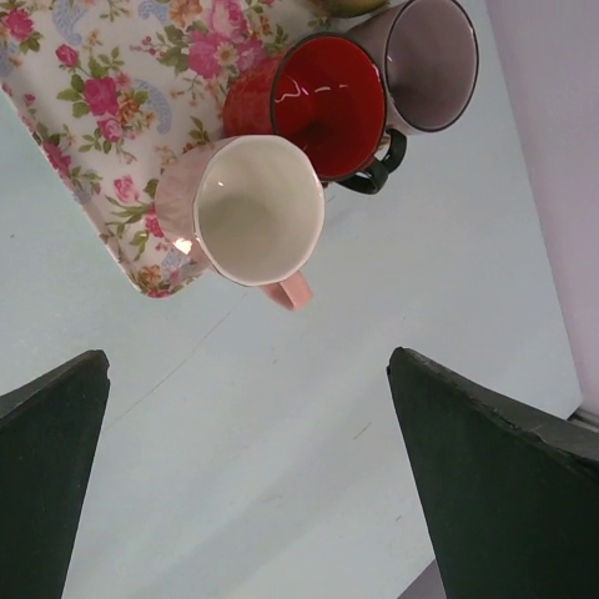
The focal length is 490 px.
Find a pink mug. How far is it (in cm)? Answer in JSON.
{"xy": [252, 212], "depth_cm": 34.7}
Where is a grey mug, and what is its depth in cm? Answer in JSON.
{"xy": [433, 61], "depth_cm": 35.6}
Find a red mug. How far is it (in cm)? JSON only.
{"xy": [327, 106], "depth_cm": 36.3}
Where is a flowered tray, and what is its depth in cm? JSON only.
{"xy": [59, 101], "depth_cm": 31.5}
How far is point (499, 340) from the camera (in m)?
0.57
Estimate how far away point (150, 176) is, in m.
0.35
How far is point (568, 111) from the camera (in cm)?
46.3
